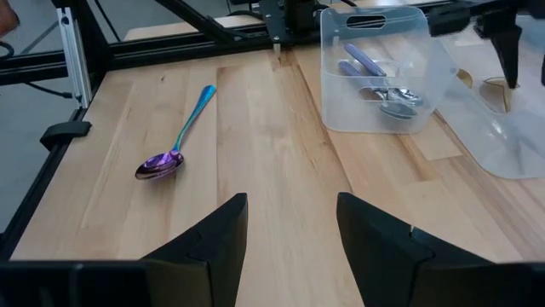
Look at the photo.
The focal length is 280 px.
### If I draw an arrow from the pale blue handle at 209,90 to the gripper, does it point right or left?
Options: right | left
right

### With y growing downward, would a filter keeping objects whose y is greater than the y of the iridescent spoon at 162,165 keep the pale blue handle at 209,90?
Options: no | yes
no

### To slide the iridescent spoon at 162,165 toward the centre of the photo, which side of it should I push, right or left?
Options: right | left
left

